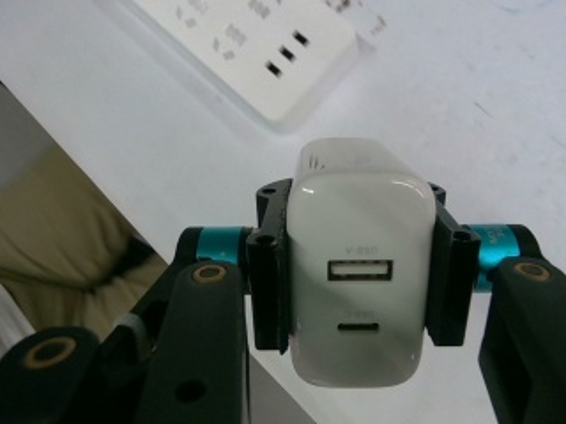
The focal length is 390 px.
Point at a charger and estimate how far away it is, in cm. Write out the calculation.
Location: (359, 207)
Edge pixels: (290, 263), (428, 263)
Span in the image = 428 − 290 = 138 px
True span ≈ 3.2 cm
Distance = focal length × true span ÷ span in the image = 390 × 3.2 ÷ 138 = 9.0 cm
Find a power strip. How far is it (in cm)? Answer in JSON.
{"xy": [276, 46], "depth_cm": 26.6}
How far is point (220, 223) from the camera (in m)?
0.29
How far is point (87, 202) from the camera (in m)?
0.50
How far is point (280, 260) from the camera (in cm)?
8.2
